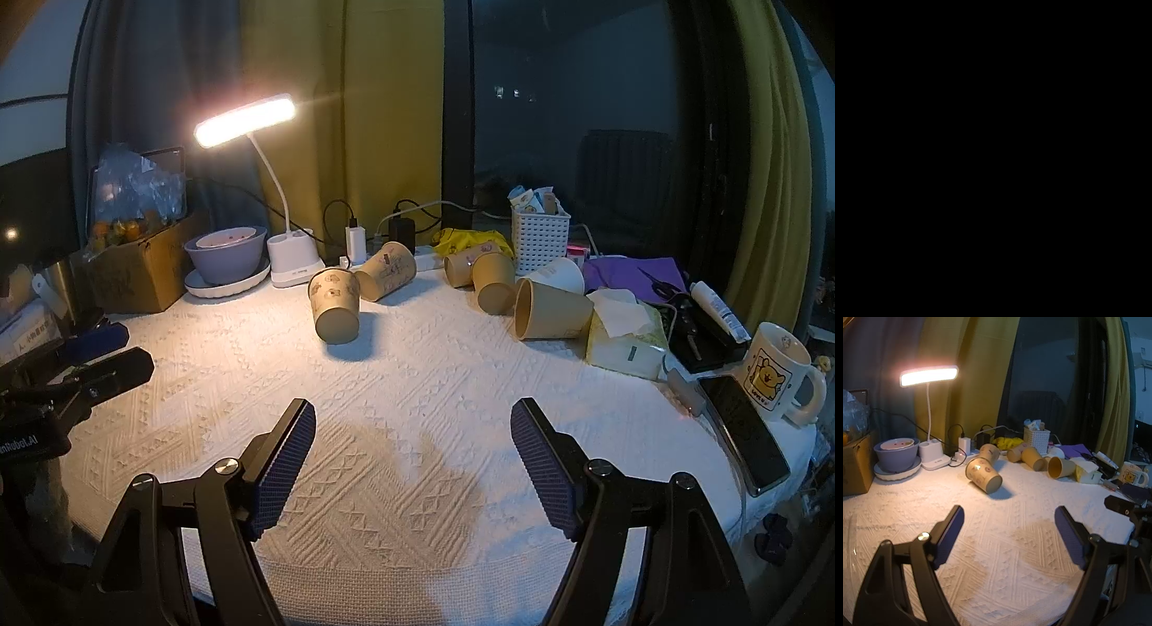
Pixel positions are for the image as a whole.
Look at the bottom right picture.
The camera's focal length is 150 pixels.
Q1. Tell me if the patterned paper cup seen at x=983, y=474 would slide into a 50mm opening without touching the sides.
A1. no

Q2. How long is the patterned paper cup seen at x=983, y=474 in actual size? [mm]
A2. 100

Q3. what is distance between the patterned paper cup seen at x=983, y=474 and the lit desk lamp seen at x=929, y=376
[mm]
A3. 288

